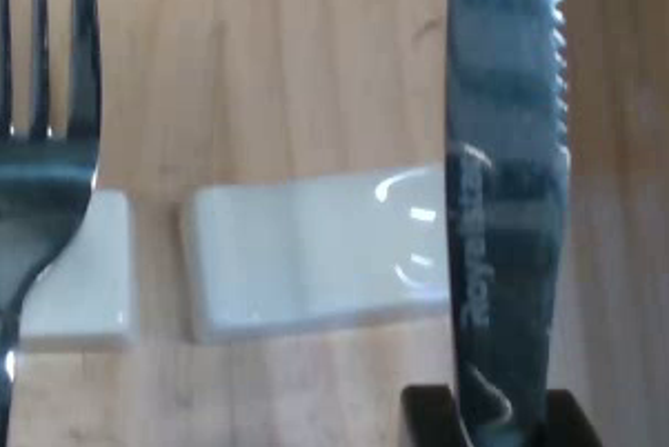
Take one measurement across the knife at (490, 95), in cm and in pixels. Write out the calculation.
True span ≈ 1.5 cm
Edges: (445, 95), (565, 95)
Span in pixels = 565 − 445 = 120 px
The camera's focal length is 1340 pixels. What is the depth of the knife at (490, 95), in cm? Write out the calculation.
Depth = focal length × true span / span in pixels = 1340 × 1.5 / 120 = 16.8 cm
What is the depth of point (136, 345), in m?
0.29
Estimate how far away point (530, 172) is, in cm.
16.7
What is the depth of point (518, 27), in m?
0.16
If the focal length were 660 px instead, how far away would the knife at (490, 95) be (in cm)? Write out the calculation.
Depth = focal length × true span / span in pixels = 660 × 1.5 / 120 = 8.2 cm
